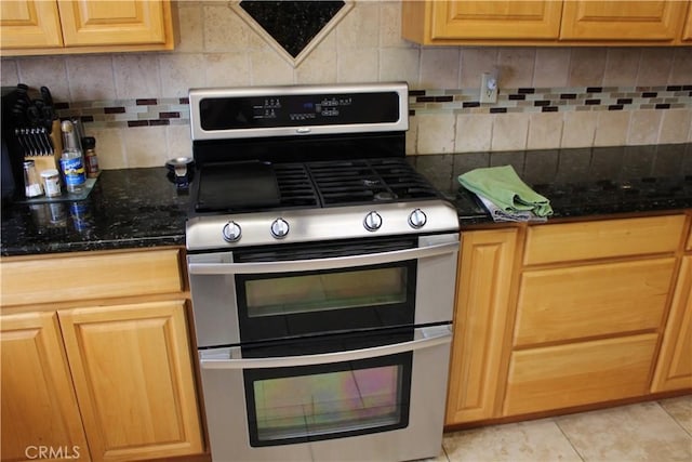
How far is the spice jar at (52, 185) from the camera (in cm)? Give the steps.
Edges: (48, 169), (55, 197)
True size ≈ 8.6 cm
Apparent size = √((55 − 48)² + (197 − 169)²) = 29 px
Focal length ≈ 580 px
Distance from the camera = focal length × true size ÷ apparent size = 580 × 8.6 ÷ 29 = 172.0 cm
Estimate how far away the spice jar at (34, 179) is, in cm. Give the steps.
Edges: (31, 159), (34, 197)
True size ≈ 11.2 cm
Apparent size = √((34 − 31)² + (197 − 159)²) = 38 px
Distance from the camera = focal length × true size ÷ apparent size = 580 × 11.2 ÷ 38 = 170.9 cm
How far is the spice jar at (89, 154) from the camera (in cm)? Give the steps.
Edges: (87, 136), (93, 177)
True size ≈ 13.8 cm
Apparent size = √((93 − 87)² + (177 − 136)²) = 41 px
Distance from the camera = focal length × true size ÷ apparent size = 580 × 13.8 ÷ 41 = 195.2 cm
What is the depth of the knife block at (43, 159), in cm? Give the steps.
Edges: (58, 119), (25, 159)
True size ≈ 15.6 cm
Apparent size = √((58 − 25)² + (159 − 119)²) = 52 px
Distance from the camera = focal length × true size ÷ apparent size = 580 × 15.6 ÷ 52 = 174.0 cm
